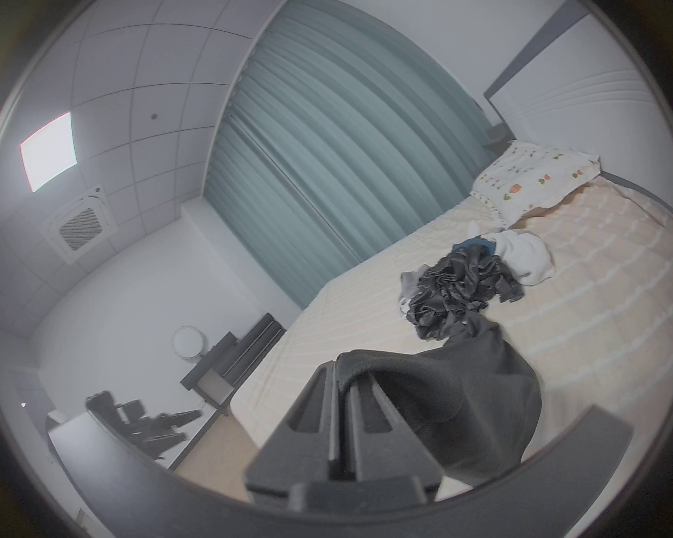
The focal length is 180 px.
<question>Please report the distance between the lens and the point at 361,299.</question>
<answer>0.96 m</answer>
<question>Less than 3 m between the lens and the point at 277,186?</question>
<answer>yep</answer>
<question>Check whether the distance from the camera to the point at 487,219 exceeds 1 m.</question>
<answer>nope</answer>
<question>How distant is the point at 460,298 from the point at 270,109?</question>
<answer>2.24 m</answer>
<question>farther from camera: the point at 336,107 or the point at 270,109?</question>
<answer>the point at 270,109</answer>
